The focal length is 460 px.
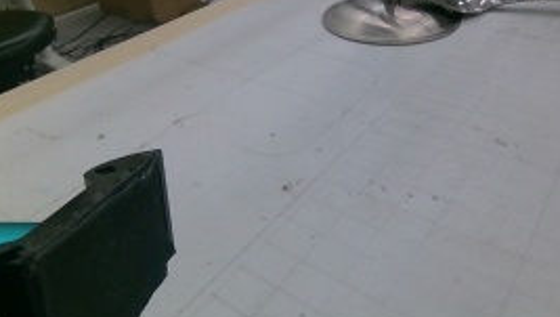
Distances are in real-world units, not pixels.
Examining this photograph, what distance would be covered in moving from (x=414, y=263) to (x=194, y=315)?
10.9 cm

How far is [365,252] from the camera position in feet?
0.771

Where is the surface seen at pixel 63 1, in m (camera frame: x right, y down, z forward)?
(-1.073, -0.793, 2.413)

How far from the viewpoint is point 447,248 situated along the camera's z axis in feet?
0.751

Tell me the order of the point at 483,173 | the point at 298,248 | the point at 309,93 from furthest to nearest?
the point at 309,93, the point at 483,173, the point at 298,248

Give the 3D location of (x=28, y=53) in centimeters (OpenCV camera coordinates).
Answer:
(-56.4, -23.9, 110.3)

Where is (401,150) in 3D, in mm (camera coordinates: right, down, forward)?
(82, -6, 298)

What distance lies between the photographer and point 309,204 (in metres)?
0.268

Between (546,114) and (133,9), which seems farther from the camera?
(133,9)

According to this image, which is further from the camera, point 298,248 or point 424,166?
point 424,166

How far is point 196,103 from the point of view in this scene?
0.375 m

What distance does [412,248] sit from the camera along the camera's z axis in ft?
0.762

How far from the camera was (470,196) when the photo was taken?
0.840 feet

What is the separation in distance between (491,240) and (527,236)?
2.0cm

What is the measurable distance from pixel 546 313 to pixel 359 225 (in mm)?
100

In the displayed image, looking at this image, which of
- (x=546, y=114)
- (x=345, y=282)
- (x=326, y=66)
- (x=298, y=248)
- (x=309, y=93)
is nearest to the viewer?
(x=345, y=282)

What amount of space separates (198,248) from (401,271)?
10.8 centimetres

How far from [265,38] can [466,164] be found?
262mm

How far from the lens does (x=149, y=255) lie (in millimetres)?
85

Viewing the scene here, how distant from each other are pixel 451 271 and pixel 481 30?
0.307 metres

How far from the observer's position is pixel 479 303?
0.664 feet

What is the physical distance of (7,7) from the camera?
1891mm

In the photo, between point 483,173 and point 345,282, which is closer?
point 345,282
